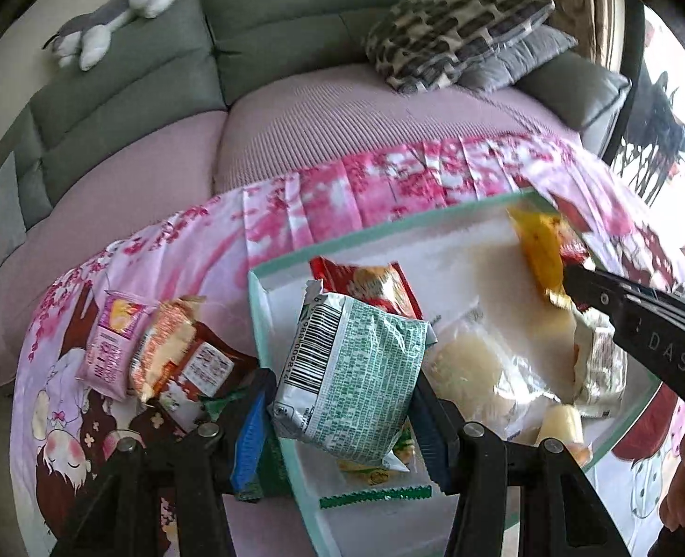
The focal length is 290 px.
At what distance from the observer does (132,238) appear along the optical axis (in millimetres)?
324

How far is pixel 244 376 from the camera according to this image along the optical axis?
18.2cm

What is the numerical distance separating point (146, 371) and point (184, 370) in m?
0.030

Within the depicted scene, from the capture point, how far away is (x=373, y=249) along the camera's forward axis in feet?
0.782

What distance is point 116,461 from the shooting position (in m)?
0.050

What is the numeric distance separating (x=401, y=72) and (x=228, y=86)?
21.72 inches

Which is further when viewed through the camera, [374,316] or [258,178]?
[258,178]

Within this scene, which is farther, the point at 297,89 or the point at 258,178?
the point at 297,89

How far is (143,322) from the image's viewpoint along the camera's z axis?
0.728 ft

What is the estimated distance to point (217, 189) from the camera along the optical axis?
1.351ft

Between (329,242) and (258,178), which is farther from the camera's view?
(258,178)

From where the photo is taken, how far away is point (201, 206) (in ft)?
1.085

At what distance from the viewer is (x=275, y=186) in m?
0.332

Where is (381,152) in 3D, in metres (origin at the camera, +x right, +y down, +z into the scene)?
(0.051, -0.163, 0.344)

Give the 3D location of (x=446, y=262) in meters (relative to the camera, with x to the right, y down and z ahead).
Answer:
(0.087, -0.014, 0.231)

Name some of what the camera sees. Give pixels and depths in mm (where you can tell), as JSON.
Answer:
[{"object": "pink packet", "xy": [110, 341], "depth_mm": 191}, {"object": "green-and-white snack packet", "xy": [353, 378], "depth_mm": 98}, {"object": "green packet", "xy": [269, 453]}, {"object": "orange-brown packet", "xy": [175, 355], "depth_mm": 185}]

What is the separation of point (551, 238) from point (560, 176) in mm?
220

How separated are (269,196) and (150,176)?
1.164 feet
